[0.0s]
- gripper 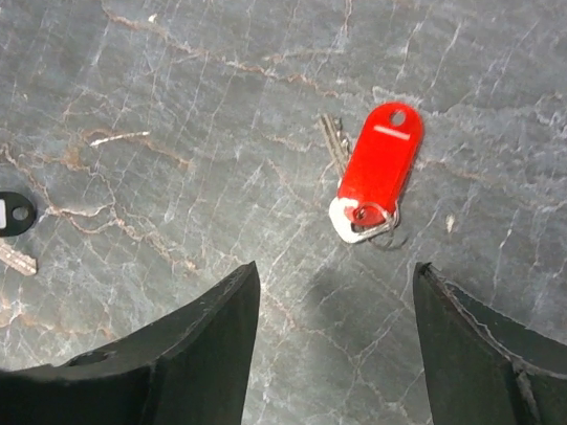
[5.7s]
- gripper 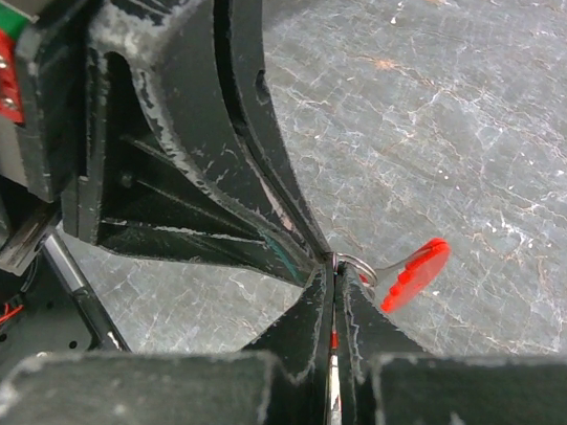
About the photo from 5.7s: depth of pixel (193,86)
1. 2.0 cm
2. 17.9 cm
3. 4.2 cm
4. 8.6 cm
4. 8.6 cm
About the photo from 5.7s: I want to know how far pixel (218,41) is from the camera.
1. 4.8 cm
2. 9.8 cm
2. 9.8 cm
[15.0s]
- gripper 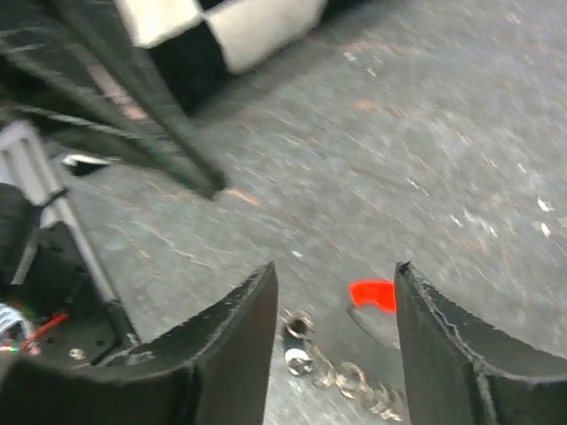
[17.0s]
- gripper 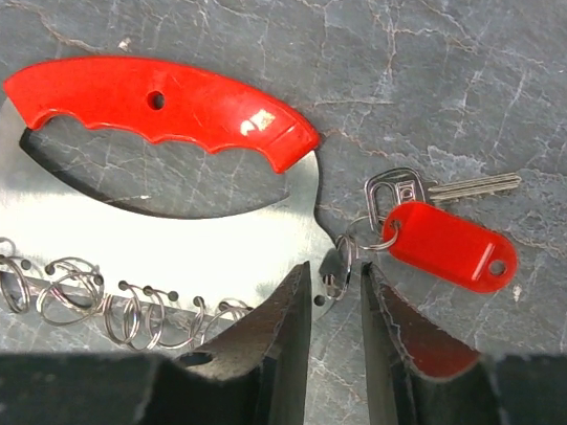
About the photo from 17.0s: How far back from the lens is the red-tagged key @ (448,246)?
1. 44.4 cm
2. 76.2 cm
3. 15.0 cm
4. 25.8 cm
3. 15.0 cm
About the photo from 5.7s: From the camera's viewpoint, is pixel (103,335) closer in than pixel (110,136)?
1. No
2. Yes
1. No
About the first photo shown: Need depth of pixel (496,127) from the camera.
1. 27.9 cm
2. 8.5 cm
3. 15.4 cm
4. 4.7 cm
3. 15.4 cm
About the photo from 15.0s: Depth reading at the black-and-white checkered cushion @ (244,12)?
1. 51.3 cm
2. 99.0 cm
1. 51.3 cm
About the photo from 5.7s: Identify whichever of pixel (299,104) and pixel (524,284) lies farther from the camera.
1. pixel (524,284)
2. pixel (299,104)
2. pixel (299,104)
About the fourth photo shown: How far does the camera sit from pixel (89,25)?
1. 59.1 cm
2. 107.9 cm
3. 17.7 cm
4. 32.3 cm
3. 17.7 cm
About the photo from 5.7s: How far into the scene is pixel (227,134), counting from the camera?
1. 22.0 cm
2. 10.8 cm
2. 10.8 cm
